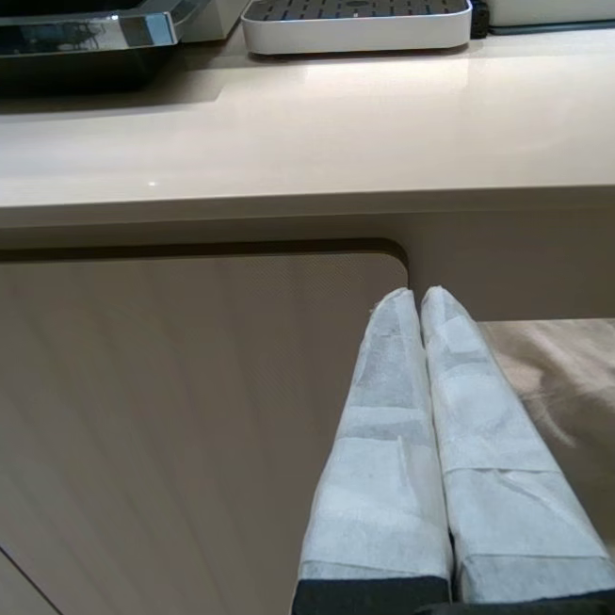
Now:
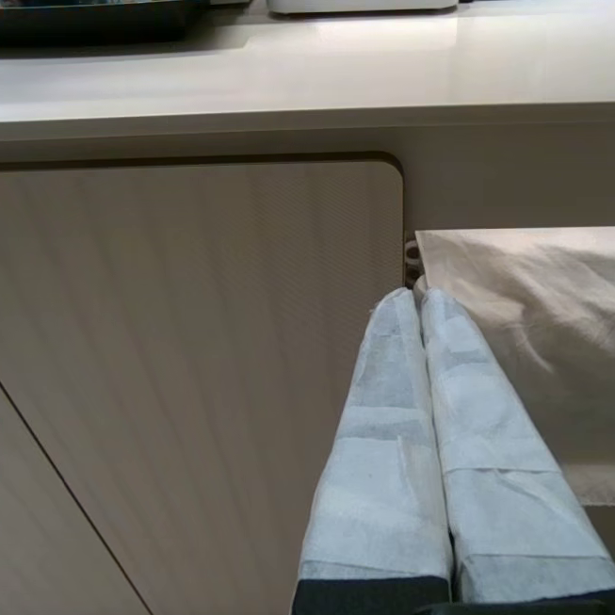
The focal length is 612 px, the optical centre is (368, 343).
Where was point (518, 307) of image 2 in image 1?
[536, 374]
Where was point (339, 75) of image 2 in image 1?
[329, 140]
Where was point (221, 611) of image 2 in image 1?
out of view
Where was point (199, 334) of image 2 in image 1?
[168, 434]
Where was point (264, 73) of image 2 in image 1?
[238, 137]
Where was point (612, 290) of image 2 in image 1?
out of view
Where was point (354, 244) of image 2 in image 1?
[349, 341]
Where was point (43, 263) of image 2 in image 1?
out of view
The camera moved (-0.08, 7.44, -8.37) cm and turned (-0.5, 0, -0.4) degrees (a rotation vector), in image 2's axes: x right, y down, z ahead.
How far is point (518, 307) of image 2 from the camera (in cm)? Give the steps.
Match in image 1: (536, 374)
Lens distortion: small
Without the rotation = (536, 374) rotated by (0.5, 0, 0.4) degrees = (536, 370)
Shift in y = 370 − 307 = 63 px
Pixels from centre = 370 − 343 = 27 px
Depth = (focal length × move down − pixels from centre × move ahead) ÷ shift = (612 × 7.44 − 27 × (-8.37)) ÷ 63 = (4553.28 − (-225.99)) ÷ 63 = 4779.27 ÷ 63 = 75.9 cm
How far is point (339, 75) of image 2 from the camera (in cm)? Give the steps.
Match in image 1: (329, 140)
Lens distortion: small
Without the rotation = (329, 140) rotated by (0.5, 0, 0.4) degrees = (330, 134)
Shift in y = 134 − 75 = 59 px
Pixels from centre = 134 − 343 = -209 px
Depth = (focal length × move down − pixels from centre × move ahead) ÷ shift = (612 × 7.44 − (-209) × (-8.37)) ÷ 59 = (4553.28 − 1749.33) ÷ 59 = 2803.95 ÷ 59 = 47.5 cm
